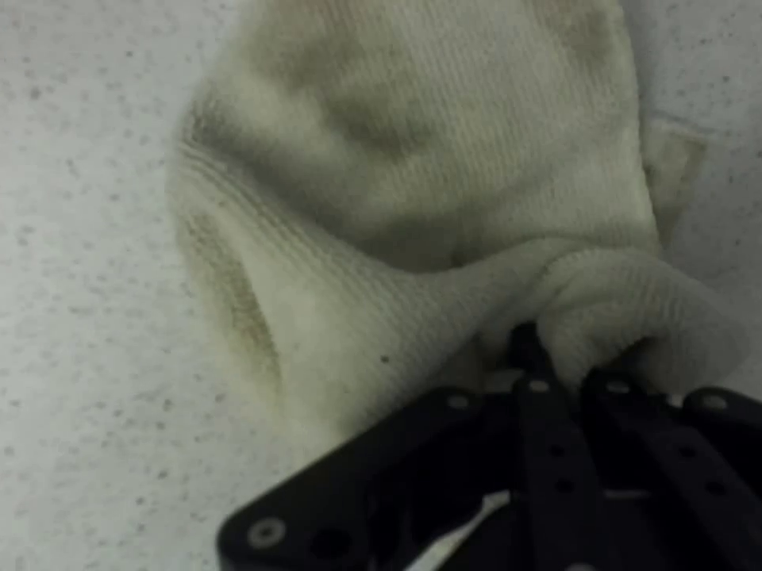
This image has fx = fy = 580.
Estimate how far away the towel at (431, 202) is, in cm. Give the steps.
Real span ≈ 14.9 cm
Edges: (181, 249), (703, 152)
Span in pixels = √((703 − 181)² + (249 − 152)²) = 531 px
Depth = focal length × real span / span in pixels = 580 × 14.9 / 531 = 16.3 cm
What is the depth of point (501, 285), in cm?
15.2
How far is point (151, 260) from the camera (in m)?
0.147
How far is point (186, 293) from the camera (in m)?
0.151
